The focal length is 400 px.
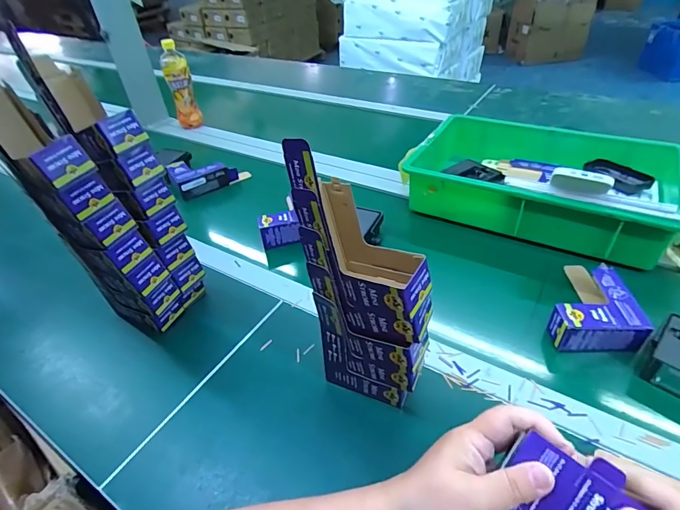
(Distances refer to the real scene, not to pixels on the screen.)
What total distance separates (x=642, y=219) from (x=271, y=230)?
1.785 ft

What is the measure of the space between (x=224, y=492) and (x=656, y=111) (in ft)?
4.098

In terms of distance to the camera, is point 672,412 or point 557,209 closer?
point 672,412

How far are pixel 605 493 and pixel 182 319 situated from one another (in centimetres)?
51.8

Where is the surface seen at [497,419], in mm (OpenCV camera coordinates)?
(113, 118, 288)

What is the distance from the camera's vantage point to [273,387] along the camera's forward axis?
491 mm

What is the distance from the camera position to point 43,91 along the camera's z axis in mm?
447

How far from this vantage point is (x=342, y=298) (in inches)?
14.67

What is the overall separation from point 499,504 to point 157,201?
0.461 m

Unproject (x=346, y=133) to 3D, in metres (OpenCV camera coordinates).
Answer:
(0.030, -0.573, 1.888)

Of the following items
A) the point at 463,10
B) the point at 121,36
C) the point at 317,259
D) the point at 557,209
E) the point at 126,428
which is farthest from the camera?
the point at 463,10

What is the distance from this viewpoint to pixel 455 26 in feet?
5.852

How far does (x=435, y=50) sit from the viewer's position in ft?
5.772

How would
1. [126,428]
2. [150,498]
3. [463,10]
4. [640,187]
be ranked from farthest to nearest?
[463,10]
[640,187]
[126,428]
[150,498]

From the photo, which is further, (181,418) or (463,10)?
(463,10)

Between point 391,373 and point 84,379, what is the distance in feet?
1.272

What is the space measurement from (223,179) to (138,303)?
41.3 cm

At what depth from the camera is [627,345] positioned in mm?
481

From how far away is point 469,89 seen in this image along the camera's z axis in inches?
48.70

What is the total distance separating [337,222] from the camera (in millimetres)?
386

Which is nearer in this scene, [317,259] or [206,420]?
[317,259]

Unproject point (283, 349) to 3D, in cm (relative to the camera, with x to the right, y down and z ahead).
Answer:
(-7.4, 12.4, 52.6)

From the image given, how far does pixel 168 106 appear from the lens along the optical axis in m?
1.167
